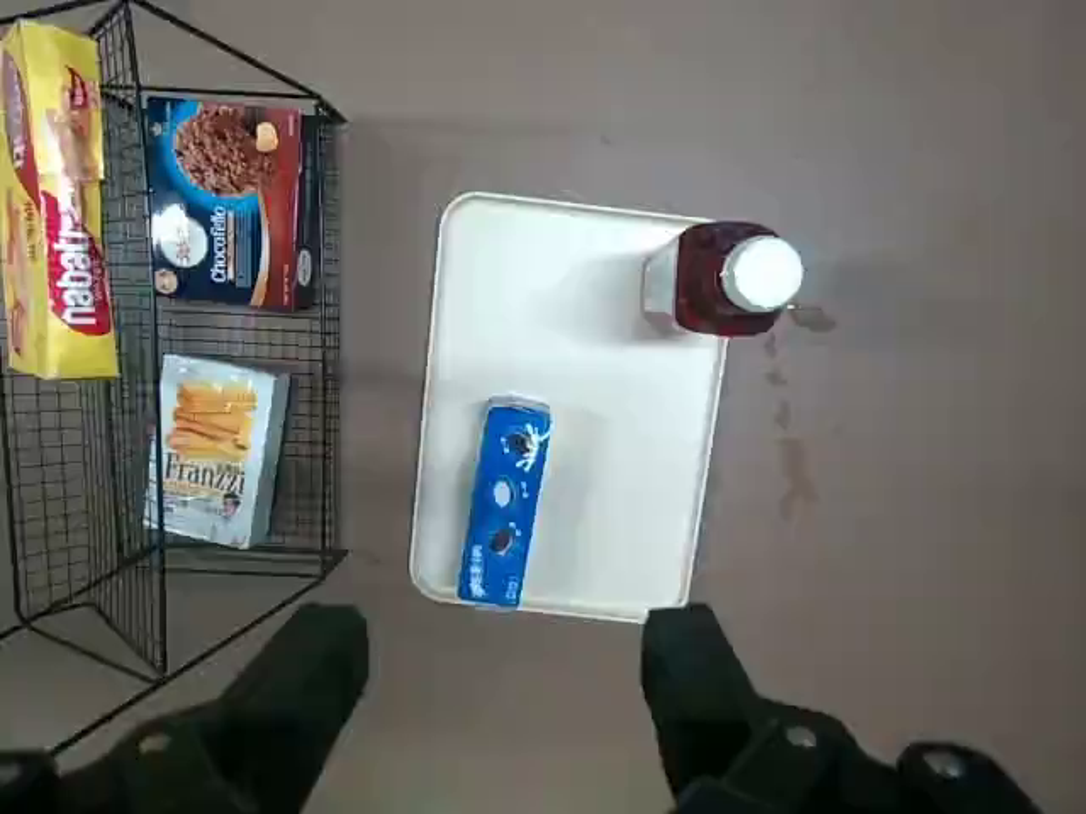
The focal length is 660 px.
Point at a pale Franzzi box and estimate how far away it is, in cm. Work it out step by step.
Location: (224, 411)
Edge pixels: (203, 539), (227, 363)
Apparent span = sqrt((227 - 203)^2 + (539 - 363)^2) = 178 px
Real span: about 15.7 cm
Depth = focal length * real span / apparent span = 660 * 15.7 / 178 = 58.2 cm
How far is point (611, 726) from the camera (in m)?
0.655
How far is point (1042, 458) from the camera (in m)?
0.615
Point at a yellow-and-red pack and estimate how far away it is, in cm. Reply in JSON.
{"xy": [51, 122], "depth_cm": 36.6}
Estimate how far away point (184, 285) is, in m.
0.539
